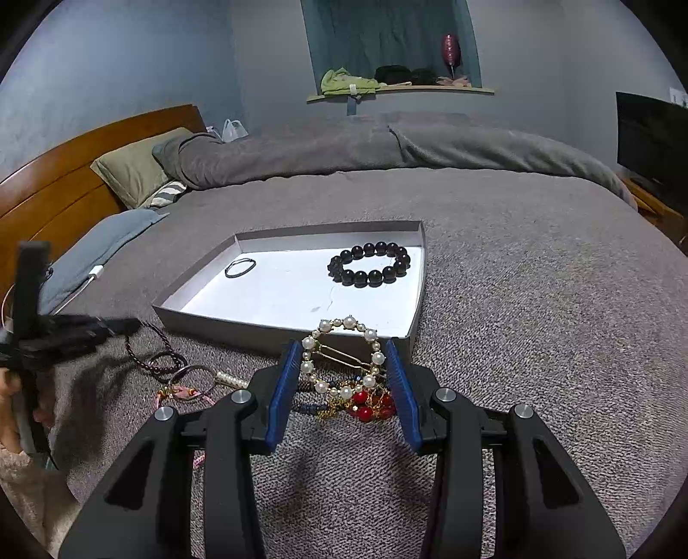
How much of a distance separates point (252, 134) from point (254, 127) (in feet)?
3.491

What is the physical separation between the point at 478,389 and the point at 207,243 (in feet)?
1.659

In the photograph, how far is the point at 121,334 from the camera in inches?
7.68

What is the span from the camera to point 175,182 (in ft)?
3.237

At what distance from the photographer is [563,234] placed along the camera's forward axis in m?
0.283

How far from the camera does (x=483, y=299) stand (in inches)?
8.79

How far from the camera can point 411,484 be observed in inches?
4.34

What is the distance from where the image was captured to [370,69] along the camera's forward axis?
2073 millimetres

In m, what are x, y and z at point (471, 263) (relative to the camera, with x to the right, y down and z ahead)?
(0.146, -0.021, 0.270)

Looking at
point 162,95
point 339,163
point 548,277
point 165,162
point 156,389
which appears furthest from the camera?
point 162,95

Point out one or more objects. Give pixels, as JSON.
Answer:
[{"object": "black bead bracelet", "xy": [370, 263]}, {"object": "pearl ring hair clip", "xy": [343, 357]}, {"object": "thin ring", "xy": [240, 268]}]

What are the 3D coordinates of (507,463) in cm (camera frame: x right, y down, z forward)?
(4.8, 5.2, 5.1)

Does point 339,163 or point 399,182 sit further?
point 339,163

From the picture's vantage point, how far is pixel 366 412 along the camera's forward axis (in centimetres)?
15.3

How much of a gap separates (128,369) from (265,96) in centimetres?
258.0

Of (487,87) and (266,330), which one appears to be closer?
(266,330)

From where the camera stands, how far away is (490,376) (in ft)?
0.512

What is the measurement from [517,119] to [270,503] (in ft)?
8.598
